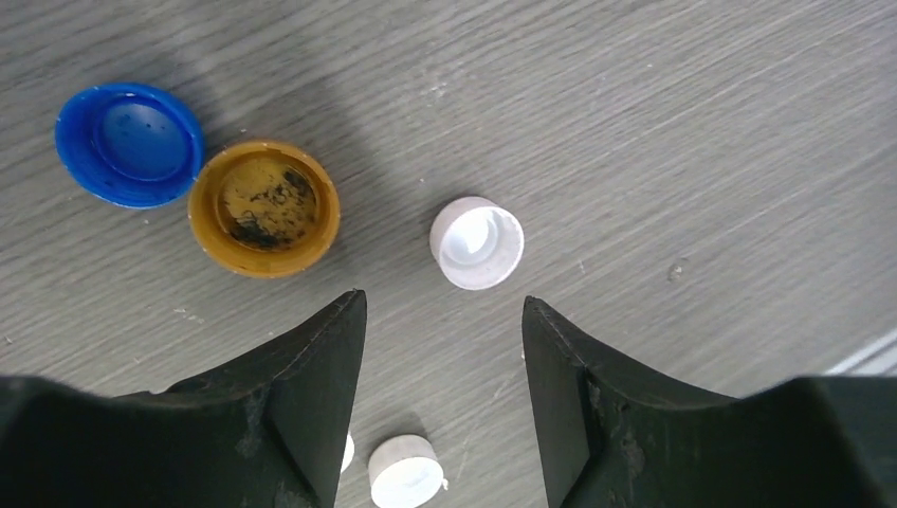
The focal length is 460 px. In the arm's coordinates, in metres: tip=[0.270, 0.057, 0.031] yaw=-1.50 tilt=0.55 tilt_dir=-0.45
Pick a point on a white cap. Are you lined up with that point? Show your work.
White cap: at (475, 232)
Where the gripper would land: (423, 275)
Offset right in the picture ≈ 0.018 m
Offset up in the picture ≈ 0.018 m
Picture right, in the arm's axes = (cos(yaw), sin(yaw)) = (cos(-1.50), sin(-1.50)) = (0.071, -0.997)
Picture up, in the arm's axes = (-sin(yaw), cos(yaw)) = (0.997, 0.071)
Move = offset right × picture right + offset up × picture up = 0.018 × (0.071, -0.997) + 0.018 × (0.997, 0.071) = (0.019, -0.017) m
New position = tip + move = (0.270, 0.057) + (0.019, -0.017) = (0.289, 0.040) m
Length of the move = √(0.019² + (-0.017)²) = 0.025 m
Lined up (within 0.02 m)? 0.025 ≥ 0.02, so no
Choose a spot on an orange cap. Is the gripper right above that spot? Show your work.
Orange cap: at (262, 195)
Where the gripper would land: (423, 275)
Offset right in the picture ≈ -0.051 m
Offset up in the picture ≈ 0.037 m
Picture right, in the arm's axes = (cos(yaw), sin(yaw)) = (cos(-1.50), sin(-1.50)) = (0.071, -0.997)
Picture up, in the arm's axes = (-sin(yaw), cos(yaw)) = (0.997, 0.071)
Move = offset right × picture right + offset up × picture up = -0.051 × (0.071, -0.997) + 0.037 × (0.997, 0.071) = (0.033, 0.053) m
New position = tip + move = (0.270, 0.057) + (0.033, 0.053) = (0.303, 0.110) m
Length of the move = √(0.033² + 0.053²) = 0.062 m
Lined up (within 0.02 m)? 0.062 ≥ 0.02, so no
